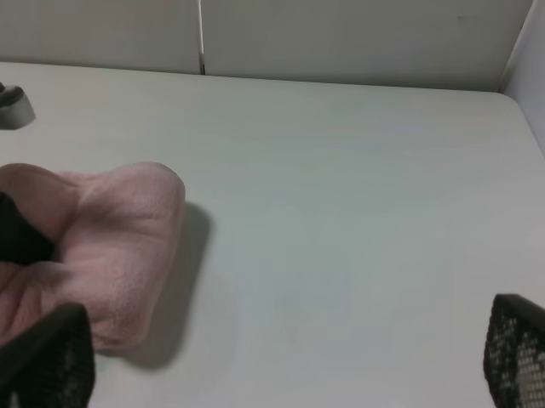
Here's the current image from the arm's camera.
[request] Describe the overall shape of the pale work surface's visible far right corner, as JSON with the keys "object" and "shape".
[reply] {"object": "far right corner of the pale work surface", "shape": "angular"}
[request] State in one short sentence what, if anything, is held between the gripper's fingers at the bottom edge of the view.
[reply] Nothing is visibly held between the gripper's fingers.
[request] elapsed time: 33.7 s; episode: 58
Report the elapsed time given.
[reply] 33.7 s
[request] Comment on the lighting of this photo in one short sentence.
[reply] The lighting is soft and rather dim, with a gentle shadow on the surface.
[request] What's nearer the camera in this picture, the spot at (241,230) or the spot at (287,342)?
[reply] Of the spot at (241,230) and the spot at (287,342), the one in front from the camera's view is the spot at (287,342).
